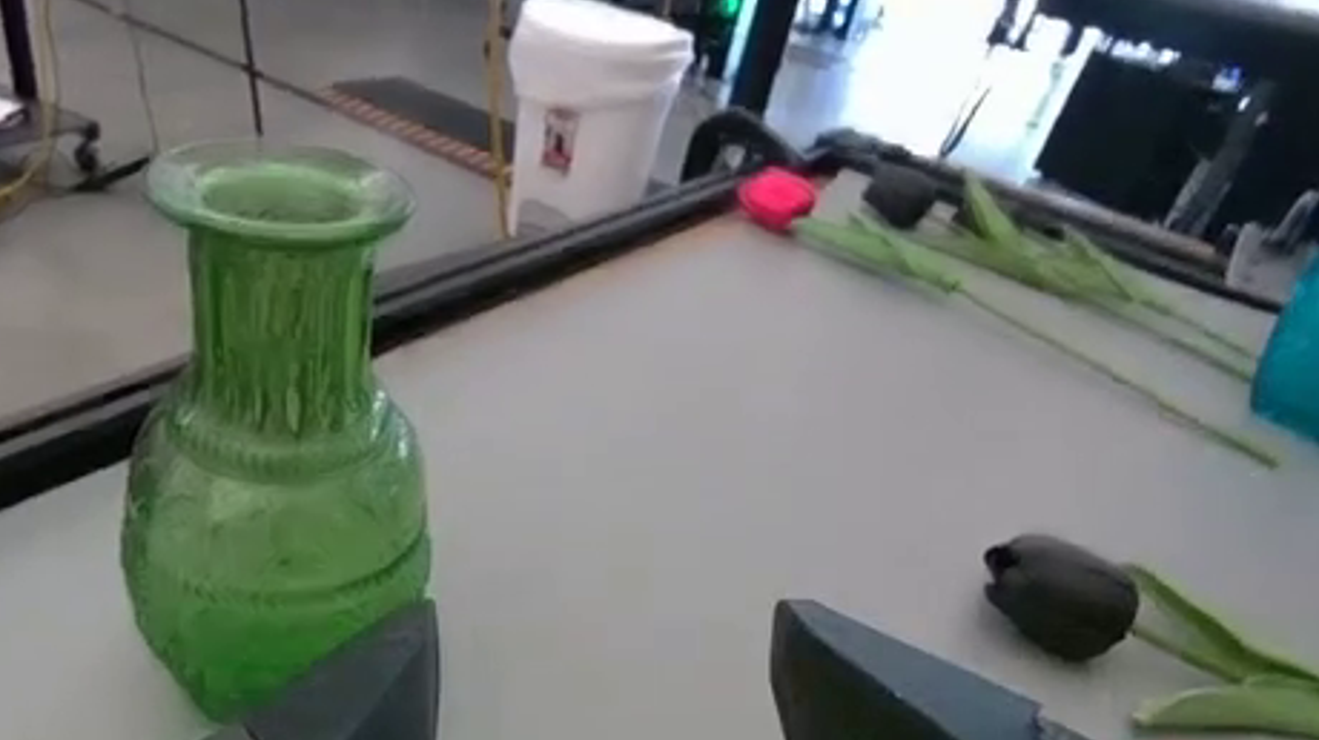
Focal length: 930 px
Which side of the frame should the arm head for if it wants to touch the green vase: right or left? left
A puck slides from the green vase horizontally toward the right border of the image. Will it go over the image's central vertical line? yes
